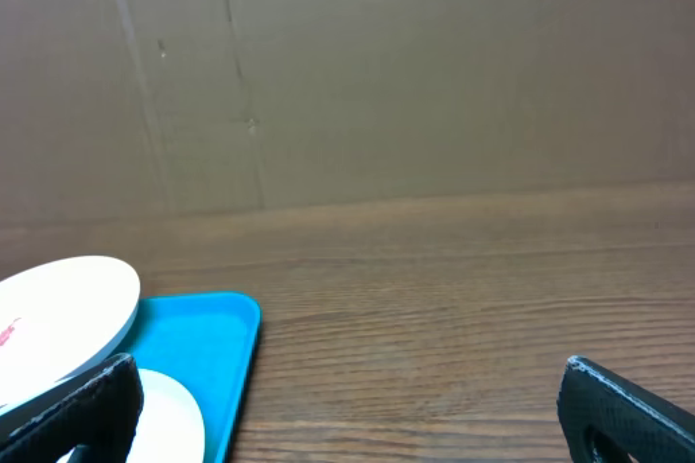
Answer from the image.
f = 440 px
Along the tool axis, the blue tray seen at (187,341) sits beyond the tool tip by 23.6 cm.
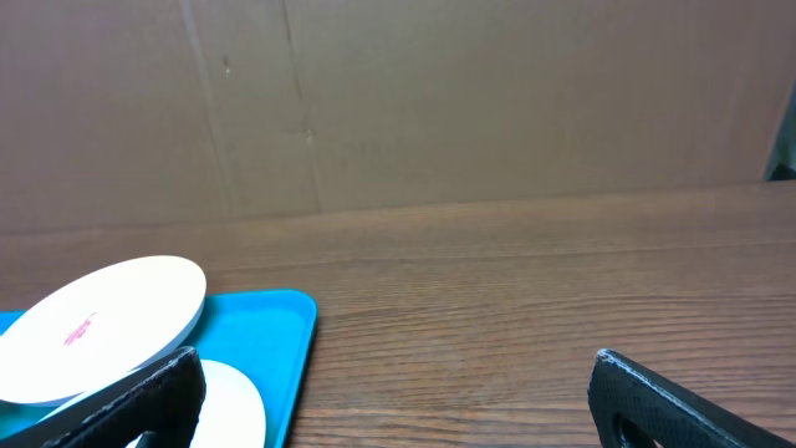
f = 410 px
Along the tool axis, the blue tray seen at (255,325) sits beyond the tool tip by 25.1 cm.
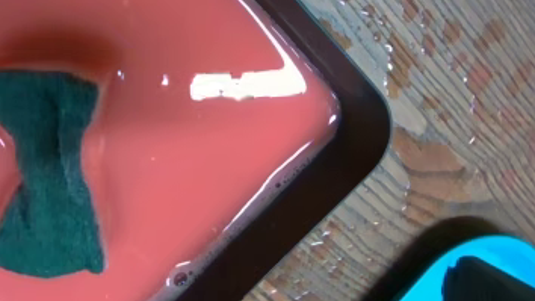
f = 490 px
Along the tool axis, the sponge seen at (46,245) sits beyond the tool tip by 8.7 cm.
